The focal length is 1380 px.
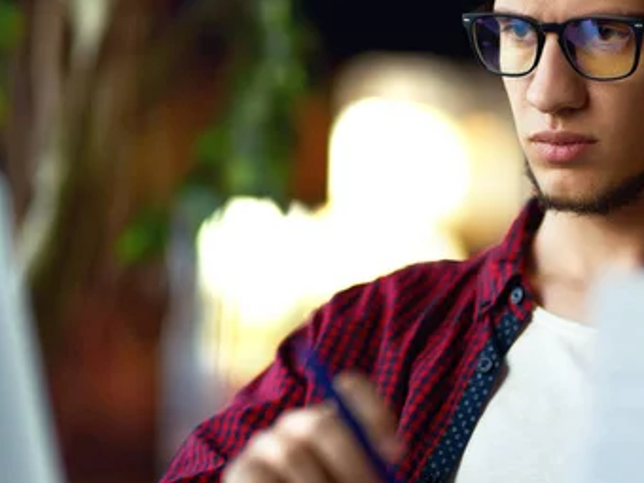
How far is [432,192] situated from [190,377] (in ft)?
3.83

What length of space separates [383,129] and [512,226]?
3771mm

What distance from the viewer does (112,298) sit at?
3388mm

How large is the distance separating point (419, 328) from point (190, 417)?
4.03 meters

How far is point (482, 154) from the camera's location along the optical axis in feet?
17.5

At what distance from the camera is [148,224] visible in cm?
262

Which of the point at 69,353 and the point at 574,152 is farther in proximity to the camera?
the point at 69,353

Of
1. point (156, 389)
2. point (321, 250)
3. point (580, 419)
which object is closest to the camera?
point (580, 419)

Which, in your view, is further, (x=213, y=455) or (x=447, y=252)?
(x=447, y=252)

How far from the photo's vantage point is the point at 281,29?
2.60m

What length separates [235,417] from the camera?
1.33 metres

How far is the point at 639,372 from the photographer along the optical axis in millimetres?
688

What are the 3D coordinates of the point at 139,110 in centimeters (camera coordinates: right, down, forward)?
(-34, -24, 259)

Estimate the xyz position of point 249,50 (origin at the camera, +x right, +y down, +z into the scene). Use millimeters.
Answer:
(-143, -378, 2730)

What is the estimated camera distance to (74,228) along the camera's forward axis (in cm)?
247

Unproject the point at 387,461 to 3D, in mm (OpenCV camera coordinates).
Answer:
(47, 159, 1000)

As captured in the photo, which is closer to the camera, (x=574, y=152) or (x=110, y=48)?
(x=574, y=152)

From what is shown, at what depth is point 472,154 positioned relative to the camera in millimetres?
5325

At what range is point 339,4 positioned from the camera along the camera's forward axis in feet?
15.3

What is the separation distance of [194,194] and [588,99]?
4.60ft

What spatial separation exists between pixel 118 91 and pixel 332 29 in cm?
220

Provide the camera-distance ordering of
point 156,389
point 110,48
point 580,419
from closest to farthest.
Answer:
point 580,419 < point 110,48 < point 156,389

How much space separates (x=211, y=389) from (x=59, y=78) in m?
2.75
